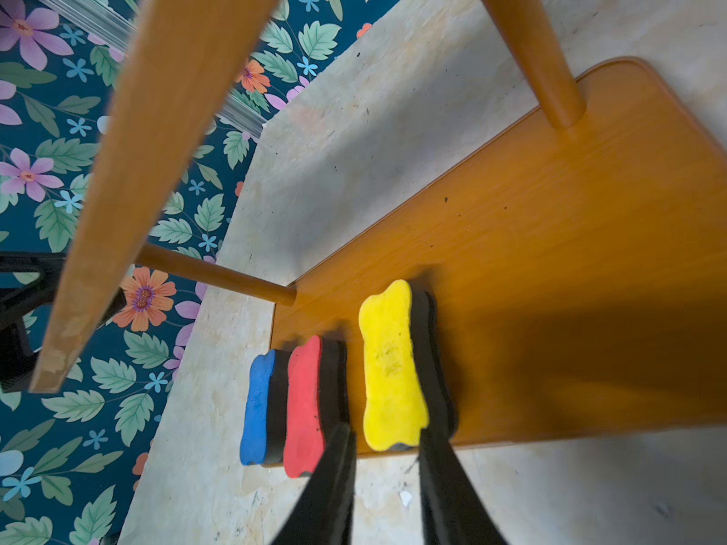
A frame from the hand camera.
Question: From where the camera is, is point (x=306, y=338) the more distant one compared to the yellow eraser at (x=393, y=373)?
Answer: yes

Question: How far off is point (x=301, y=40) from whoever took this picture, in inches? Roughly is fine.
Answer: ~18in

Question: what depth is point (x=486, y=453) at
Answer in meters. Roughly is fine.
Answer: ~0.13m

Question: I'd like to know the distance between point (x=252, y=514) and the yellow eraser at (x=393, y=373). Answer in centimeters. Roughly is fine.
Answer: ~19cm

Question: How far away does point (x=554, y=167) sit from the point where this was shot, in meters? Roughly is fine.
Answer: ~0.13m

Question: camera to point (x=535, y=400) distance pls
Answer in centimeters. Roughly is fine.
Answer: ~11cm

